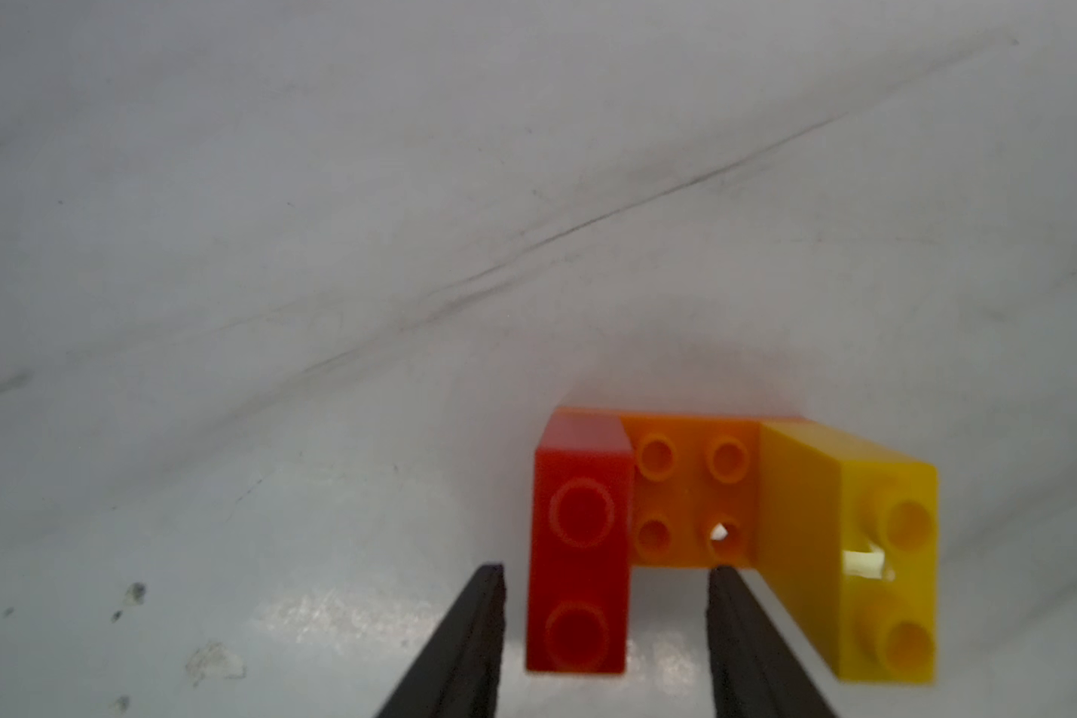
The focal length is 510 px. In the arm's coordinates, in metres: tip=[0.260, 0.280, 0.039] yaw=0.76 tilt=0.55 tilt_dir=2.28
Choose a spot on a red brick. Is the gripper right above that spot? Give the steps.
Red brick: pixel (580, 510)
Going straight down, the gripper lands at: (607, 604)
Error right in the image ≈ -0.005 m
Error up in the image ≈ 0.023 m
Image right, in the arm's axes = (cos(yaw), sin(yaw)) = (cos(0.76), sin(0.76)) = (0.725, 0.689)
Image up, in the arm's axes = (-sin(yaw), cos(yaw)) = (-0.689, 0.725)
Move = error right × image right + error up × image up = -0.005 × (0.725, 0.689) + 0.023 × (-0.689, 0.725) = (-0.019, 0.013) m
Goal = tip + move = (0.260, 0.280) + (-0.019, 0.013) = (0.241, 0.293) m
Distance to move = √((-0.019)² + 0.013²) = 0.023 m
Lined up (within 0.02 m)? 0.023 ≥ 0.02, so no
